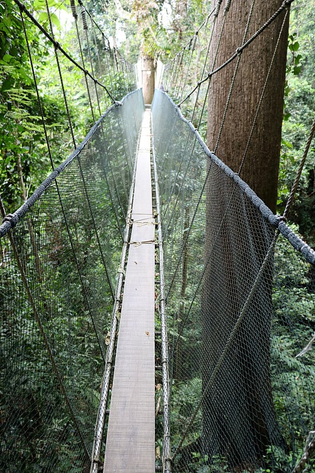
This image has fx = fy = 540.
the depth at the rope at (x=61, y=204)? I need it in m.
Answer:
3.13m.
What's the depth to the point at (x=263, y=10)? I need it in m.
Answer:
3.27m.
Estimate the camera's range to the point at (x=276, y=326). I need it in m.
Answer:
2.83m.
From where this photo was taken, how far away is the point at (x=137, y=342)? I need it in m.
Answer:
3.42m.
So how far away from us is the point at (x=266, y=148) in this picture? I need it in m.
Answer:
3.33m.
